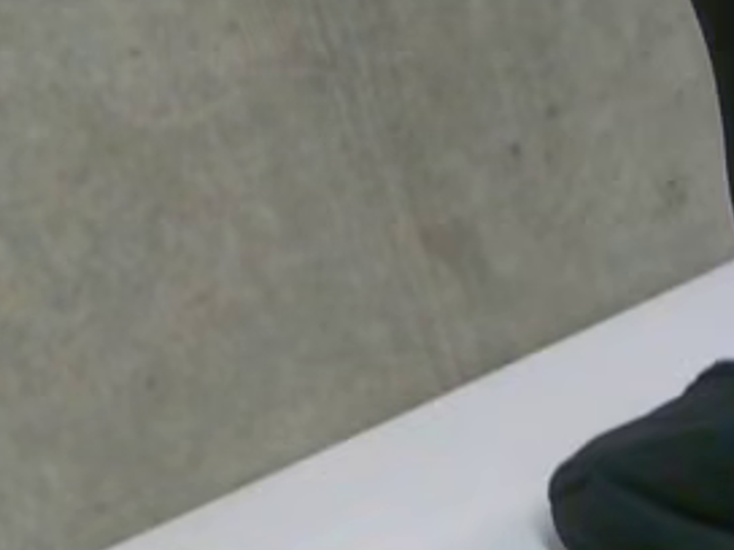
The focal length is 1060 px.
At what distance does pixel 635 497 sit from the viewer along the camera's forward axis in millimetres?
524

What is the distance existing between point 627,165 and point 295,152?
0.261 meters

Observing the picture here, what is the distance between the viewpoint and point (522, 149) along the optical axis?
79.2 centimetres

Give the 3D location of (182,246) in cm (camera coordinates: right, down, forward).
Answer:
(-12.8, -2.0, 72.2)

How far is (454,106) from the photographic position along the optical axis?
2.514 ft

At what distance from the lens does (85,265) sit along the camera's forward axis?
2.305ft

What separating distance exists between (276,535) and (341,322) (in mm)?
157

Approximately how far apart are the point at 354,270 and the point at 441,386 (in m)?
0.115

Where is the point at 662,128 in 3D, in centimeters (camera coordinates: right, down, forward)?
(22.2, -11.3, 82.7)

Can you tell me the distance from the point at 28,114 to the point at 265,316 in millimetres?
218

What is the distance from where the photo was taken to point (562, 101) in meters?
0.794

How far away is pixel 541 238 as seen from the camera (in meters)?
0.813

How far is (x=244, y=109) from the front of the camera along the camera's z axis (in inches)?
28.16

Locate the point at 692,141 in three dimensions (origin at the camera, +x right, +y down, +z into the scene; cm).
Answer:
(24.6, -10.4, 83.8)

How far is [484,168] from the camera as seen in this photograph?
0.785 m

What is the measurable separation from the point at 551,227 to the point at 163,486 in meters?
0.344

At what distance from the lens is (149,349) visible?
0.731m

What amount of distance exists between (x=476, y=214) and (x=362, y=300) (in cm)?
10.5
